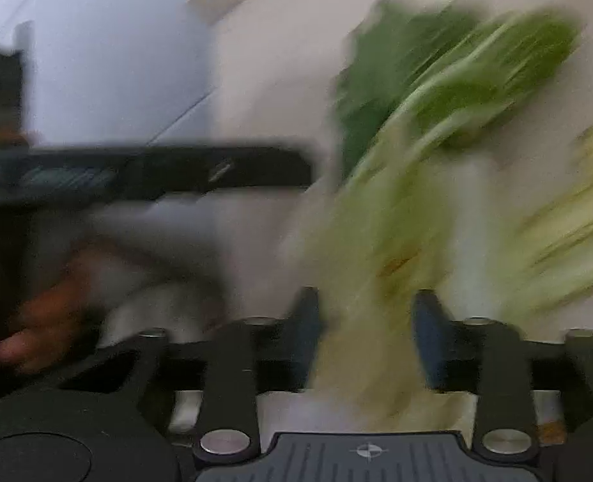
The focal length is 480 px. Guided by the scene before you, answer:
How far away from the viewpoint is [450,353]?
0.304ft

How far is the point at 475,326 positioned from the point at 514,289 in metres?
0.092

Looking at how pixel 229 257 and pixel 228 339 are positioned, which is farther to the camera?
pixel 229 257

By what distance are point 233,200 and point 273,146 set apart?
14.3 cm

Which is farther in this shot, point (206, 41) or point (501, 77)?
point (206, 41)

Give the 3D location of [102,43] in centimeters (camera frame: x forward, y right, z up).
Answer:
(48.1, -22.9, 21.5)

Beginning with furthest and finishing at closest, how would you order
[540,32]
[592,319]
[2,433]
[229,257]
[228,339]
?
[229,257] > [540,32] > [592,319] > [228,339] > [2,433]

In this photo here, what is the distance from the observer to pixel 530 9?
22.8 centimetres

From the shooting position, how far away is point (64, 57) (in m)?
0.482

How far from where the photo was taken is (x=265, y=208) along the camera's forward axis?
0.296 metres

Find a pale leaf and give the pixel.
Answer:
[370, 218]

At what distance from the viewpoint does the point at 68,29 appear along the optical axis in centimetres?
45.6

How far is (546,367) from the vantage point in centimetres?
8.3

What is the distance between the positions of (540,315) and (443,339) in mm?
99

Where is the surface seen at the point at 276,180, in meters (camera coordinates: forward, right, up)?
(0.185, -0.008, 0.023)

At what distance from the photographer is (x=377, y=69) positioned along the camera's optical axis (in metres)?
0.257

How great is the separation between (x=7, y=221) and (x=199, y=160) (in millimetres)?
98

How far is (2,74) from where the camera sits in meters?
0.193
